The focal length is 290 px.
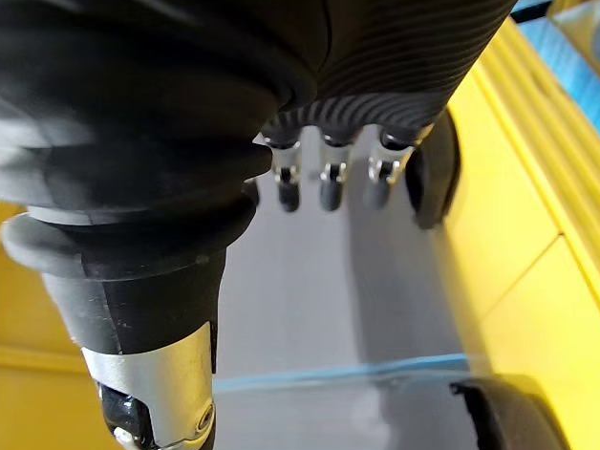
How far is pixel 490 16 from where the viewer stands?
2.54 inches

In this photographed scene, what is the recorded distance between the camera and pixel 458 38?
0.067 meters

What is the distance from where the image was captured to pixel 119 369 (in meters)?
0.081

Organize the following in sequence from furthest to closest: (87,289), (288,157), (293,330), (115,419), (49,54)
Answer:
1. (293,330)
2. (288,157)
3. (115,419)
4. (87,289)
5. (49,54)

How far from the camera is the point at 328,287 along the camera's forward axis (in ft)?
2.437

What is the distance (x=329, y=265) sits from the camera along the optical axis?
30.24 inches

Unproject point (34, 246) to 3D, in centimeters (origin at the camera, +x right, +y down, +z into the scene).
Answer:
(-5.1, 0.4, 5.4)

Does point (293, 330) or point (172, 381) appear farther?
point (293, 330)

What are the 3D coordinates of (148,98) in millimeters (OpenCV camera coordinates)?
(-23, -20, 45)

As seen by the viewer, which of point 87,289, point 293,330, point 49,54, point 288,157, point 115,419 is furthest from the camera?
point 293,330

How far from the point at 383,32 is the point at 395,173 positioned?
114 millimetres

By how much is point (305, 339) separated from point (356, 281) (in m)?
0.195

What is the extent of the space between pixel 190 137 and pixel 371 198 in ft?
0.514

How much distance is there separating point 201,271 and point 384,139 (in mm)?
111

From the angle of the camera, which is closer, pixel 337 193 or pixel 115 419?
pixel 115 419

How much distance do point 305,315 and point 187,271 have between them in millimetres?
700

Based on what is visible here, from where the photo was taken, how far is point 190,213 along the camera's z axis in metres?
0.063

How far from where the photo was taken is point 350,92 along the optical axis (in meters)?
0.084

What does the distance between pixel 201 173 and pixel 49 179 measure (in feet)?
0.079

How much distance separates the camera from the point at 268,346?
2.386 ft

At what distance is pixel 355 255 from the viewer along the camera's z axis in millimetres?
750

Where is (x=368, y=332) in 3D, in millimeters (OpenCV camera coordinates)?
(159, 253, 661)

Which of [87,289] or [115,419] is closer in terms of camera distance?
[87,289]
